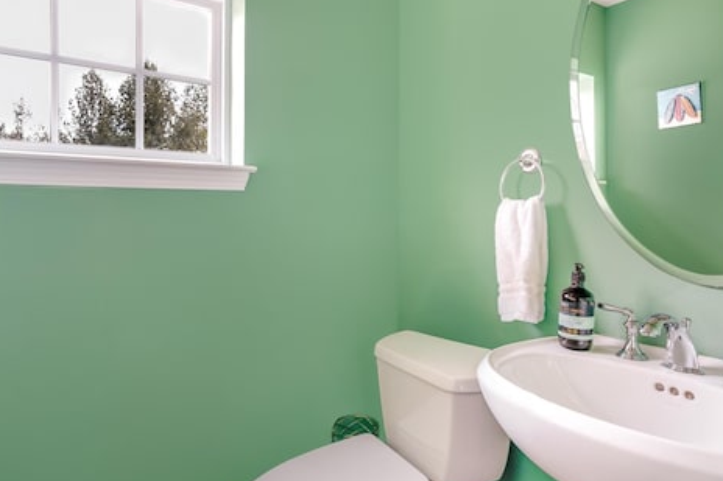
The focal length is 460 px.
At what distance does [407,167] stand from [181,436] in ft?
3.81

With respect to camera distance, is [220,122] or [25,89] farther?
[220,122]

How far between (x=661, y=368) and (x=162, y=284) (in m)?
1.29

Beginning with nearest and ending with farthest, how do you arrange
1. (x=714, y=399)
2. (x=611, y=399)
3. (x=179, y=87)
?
(x=714, y=399)
(x=611, y=399)
(x=179, y=87)

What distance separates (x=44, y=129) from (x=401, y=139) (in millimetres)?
1142

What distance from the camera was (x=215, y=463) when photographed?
1506mm

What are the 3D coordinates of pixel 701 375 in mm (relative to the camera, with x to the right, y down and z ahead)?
(663, 262, 860)

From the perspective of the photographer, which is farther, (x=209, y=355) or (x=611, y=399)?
(x=209, y=355)

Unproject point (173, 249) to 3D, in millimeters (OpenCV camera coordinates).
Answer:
(-551, 23, 1397)

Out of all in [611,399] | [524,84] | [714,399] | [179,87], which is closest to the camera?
[714,399]

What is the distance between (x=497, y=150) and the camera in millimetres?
1361

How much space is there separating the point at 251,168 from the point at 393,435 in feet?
3.04

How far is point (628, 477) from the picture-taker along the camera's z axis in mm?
642

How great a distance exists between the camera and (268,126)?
150 centimetres

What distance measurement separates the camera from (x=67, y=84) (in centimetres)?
136

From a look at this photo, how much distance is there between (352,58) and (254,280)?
0.87 m

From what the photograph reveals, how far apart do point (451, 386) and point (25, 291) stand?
1108mm

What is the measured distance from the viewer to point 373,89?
1.70 metres

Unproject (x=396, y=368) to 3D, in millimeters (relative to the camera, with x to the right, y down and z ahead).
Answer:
(108, 377, 1385)

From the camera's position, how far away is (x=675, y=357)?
0.90 meters

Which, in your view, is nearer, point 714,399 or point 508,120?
point 714,399

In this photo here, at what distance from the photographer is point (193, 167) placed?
136 centimetres

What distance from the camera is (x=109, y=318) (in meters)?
1.33
